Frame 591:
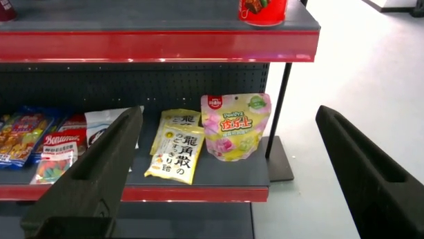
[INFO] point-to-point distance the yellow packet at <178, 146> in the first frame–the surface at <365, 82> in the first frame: 1702 mm.
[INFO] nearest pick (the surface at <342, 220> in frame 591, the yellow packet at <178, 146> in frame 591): The yellow packet at <178, 146> in frame 591.
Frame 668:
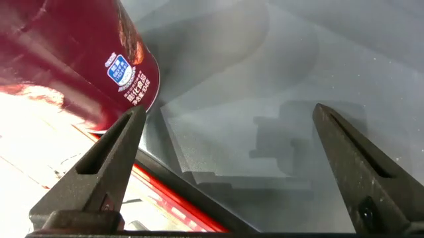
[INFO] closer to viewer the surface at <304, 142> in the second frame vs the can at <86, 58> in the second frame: The can at <86, 58> in the second frame.
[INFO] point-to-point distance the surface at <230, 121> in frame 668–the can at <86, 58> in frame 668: 81 mm.
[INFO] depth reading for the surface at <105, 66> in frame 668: 94 mm.
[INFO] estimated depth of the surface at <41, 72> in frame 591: 720 mm.
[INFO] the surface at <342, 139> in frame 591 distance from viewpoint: 99 mm.
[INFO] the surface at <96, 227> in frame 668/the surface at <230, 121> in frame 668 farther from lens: The surface at <230, 121> in frame 668.
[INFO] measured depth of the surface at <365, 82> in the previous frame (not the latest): 1737 mm.
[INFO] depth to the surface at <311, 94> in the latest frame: 135 mm.
